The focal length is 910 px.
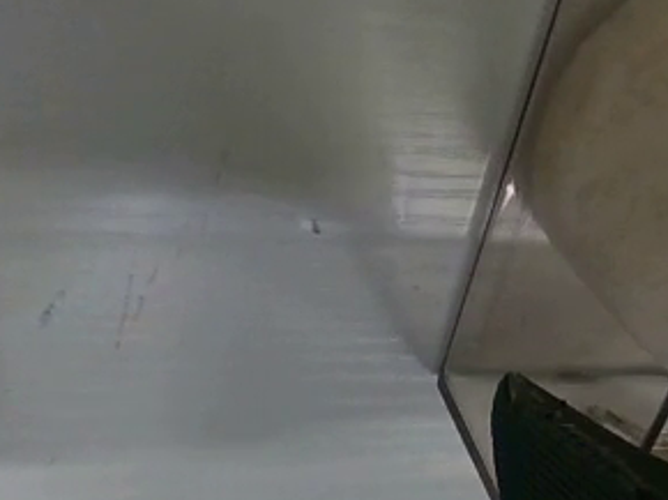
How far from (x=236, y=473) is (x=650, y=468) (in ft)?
0.348

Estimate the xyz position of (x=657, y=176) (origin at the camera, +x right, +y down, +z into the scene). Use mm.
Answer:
(47, -11, 137)

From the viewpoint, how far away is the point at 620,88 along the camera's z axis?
148mm

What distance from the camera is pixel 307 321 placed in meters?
0.173

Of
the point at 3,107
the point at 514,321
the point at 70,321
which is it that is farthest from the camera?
the point at 514,321

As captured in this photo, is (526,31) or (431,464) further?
(431,464)

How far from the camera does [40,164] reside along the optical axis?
0.144 m

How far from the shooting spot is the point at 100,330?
163 millimetres

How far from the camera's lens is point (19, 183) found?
0.474 feet

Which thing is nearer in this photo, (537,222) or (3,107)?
(3,107)

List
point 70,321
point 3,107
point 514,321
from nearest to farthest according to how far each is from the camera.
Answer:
1. point 3,107
2. point 70,321
3. point 514,321

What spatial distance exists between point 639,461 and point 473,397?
0.291ft

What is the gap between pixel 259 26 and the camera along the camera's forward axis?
0.462 feet

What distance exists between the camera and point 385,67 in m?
0.150

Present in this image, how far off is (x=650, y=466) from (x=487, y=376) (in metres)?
0.088

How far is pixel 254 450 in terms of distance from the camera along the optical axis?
0.188 meters

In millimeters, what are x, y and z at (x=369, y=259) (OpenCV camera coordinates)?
(6, 2, 169)

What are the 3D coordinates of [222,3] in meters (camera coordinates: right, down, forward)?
(-0.017, -0.037, 0.138)

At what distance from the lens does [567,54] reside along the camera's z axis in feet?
0.513

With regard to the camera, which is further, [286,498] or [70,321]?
[286,498]

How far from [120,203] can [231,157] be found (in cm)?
2.0

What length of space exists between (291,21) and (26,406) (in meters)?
0.087
